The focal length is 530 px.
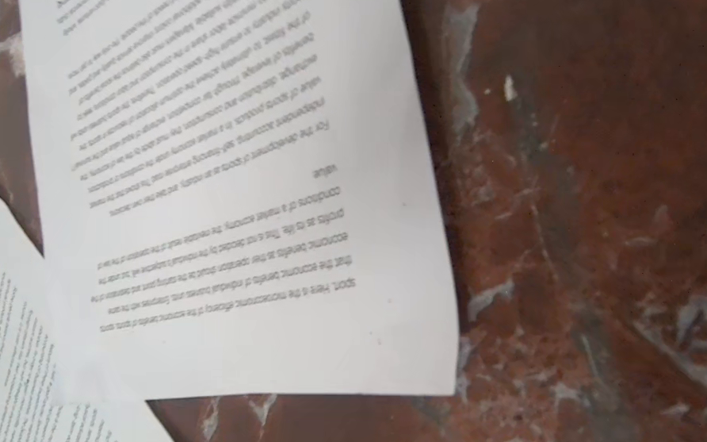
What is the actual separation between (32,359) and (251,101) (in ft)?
0.643

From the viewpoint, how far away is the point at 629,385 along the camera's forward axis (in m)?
0.117

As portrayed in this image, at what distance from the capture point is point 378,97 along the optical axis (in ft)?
0.491

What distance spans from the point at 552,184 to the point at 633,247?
22 mm

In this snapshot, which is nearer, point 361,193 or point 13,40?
point 361,193

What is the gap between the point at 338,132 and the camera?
0.519 ft

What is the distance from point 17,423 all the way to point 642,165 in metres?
0.324

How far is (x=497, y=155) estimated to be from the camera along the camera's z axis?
132mm

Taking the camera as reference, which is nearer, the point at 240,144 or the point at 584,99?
the point at 584,99

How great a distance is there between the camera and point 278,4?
0.170 meters

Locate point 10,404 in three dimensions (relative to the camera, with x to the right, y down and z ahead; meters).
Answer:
(-0.188, 0.094, 0.296)

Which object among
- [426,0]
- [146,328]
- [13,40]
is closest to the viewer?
[426,0]

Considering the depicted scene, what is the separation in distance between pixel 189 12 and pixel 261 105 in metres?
0.050

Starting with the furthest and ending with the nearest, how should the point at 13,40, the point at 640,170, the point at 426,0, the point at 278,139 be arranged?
the point at 13,40 → the point at 278,139 → the point at 426,0 → the point at 640,170

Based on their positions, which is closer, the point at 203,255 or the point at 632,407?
the point at 632,407

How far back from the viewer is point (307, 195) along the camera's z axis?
16.7 centimetres

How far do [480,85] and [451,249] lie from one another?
0.040 metres

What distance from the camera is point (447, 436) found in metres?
0.143

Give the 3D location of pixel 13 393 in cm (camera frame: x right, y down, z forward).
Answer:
(-18.5, 8.8, 29.4)

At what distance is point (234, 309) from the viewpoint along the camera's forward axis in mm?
189

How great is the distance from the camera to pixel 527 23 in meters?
0.126

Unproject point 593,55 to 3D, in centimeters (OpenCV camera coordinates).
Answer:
(5.3, -3.4, 11.8)

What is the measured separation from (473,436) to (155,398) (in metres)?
0.136
